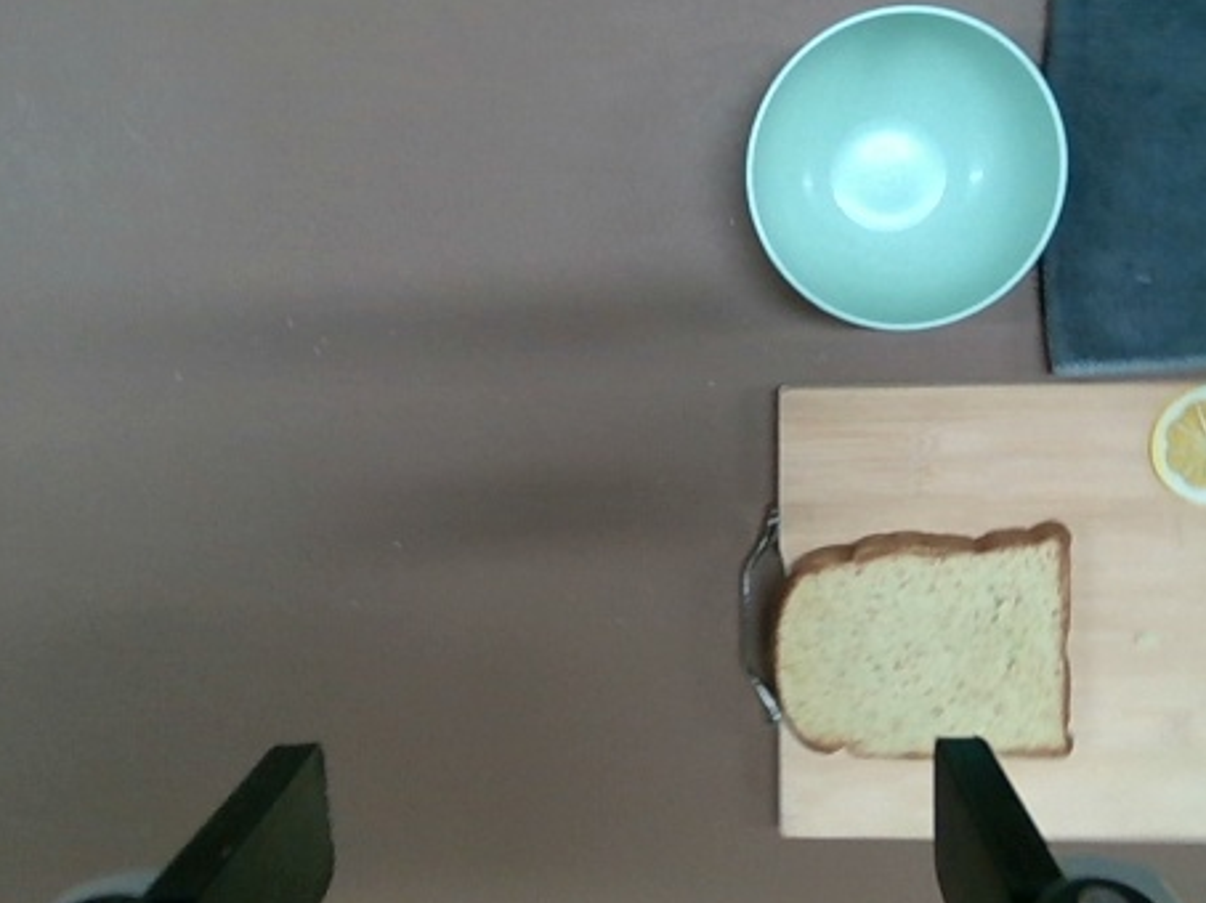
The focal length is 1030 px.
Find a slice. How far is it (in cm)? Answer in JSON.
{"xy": [917, 636], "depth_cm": 49.6}
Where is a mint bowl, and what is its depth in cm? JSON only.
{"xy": [904, 179], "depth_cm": 46.8}
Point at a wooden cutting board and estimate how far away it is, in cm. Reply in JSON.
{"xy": [1178, 582], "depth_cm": 49.7}
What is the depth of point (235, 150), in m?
0.488
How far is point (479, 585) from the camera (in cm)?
52.2
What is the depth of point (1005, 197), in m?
0.450
